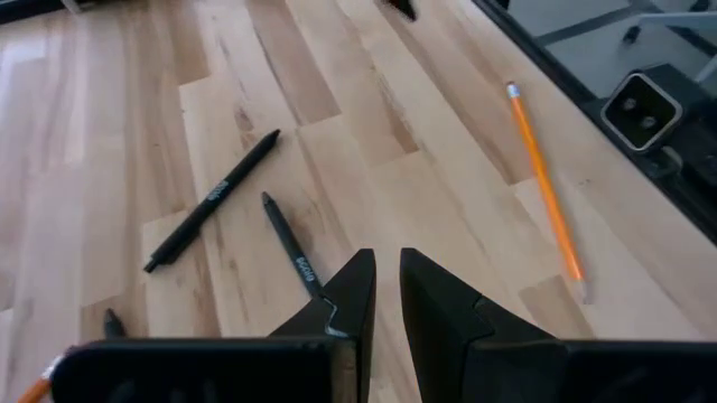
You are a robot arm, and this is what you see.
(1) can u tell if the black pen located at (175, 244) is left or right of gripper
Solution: The black pen located at (175, 244)? left.
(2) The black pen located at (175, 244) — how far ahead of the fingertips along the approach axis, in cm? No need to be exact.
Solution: Around 13 centimetres to go.
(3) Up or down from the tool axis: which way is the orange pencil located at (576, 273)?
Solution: Go down.
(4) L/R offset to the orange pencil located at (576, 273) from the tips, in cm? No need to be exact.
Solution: Probably 13 centimetres right.
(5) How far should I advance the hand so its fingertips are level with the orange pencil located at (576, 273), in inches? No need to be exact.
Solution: The orange pencil located at (576, 273): 4 inches.
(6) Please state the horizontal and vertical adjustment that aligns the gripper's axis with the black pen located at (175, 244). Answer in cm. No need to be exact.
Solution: Shift 14 centimetres left and 6 centimetres down.
